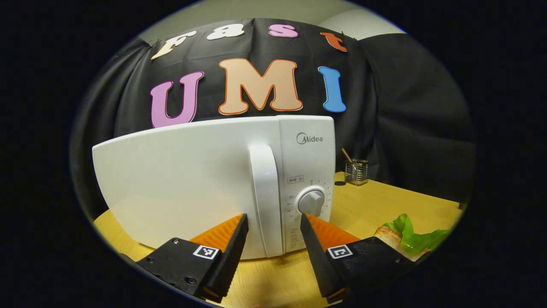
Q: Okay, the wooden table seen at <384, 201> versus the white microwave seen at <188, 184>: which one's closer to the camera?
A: the white microwave
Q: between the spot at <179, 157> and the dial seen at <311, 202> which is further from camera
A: the dial seen at <311, 202>
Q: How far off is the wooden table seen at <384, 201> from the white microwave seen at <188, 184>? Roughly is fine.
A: about 49 cm
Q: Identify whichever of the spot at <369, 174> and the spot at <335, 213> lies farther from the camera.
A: the spot at <369, 174>
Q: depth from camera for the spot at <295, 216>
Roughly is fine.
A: about 14 cm
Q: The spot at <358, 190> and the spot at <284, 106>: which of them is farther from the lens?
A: the spot at <284, 106>
